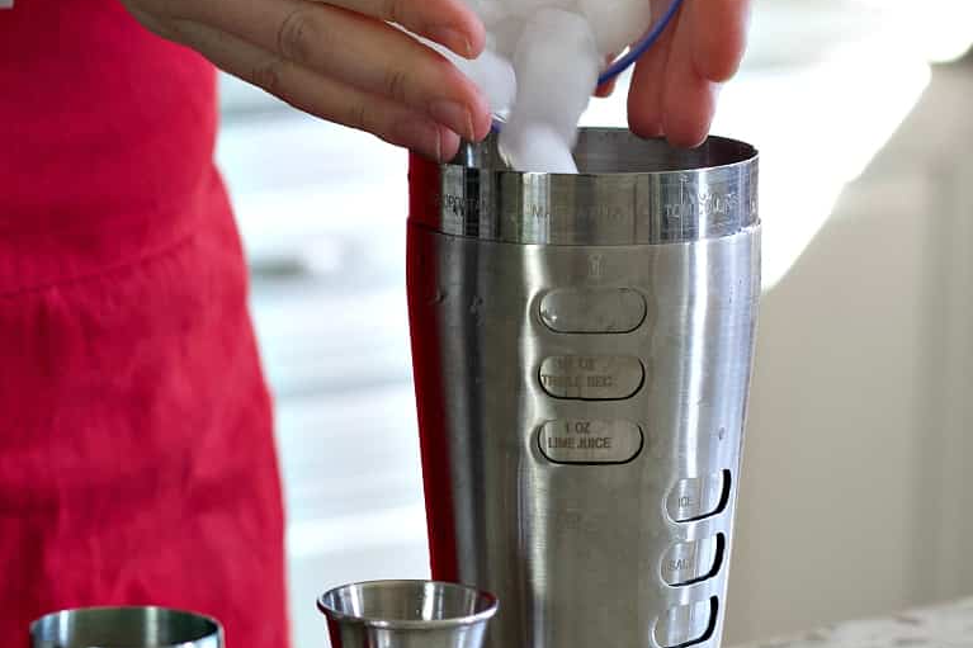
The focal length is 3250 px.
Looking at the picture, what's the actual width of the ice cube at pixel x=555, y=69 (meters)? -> Around 0.022 meters, I'd say.
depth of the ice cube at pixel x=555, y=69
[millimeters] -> Somewhere near 841 millimeters.
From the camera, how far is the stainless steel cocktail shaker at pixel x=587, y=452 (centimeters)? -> Approximately 82.5 centimeters.
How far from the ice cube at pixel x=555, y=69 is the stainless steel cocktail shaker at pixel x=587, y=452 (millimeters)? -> Around 100 millimeters.
